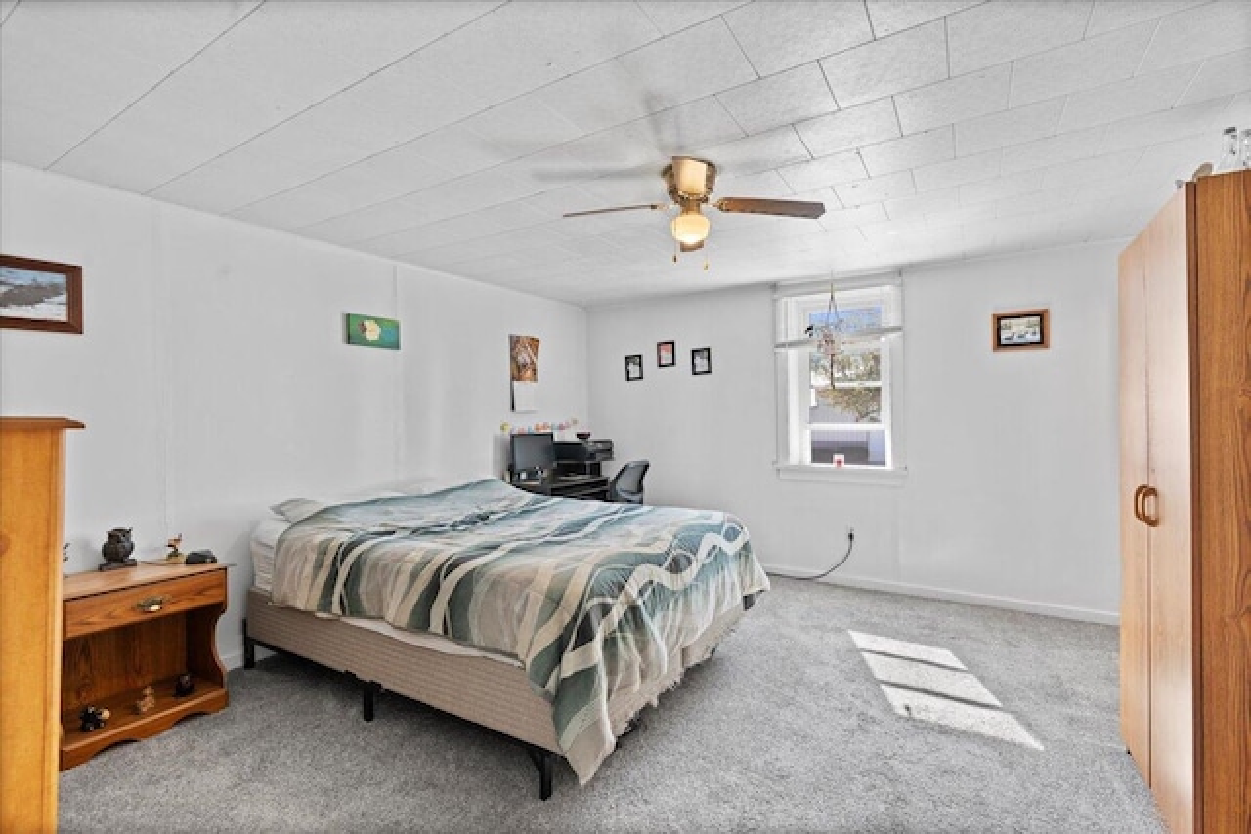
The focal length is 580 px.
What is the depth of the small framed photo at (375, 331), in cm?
377.9
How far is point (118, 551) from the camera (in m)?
2.564
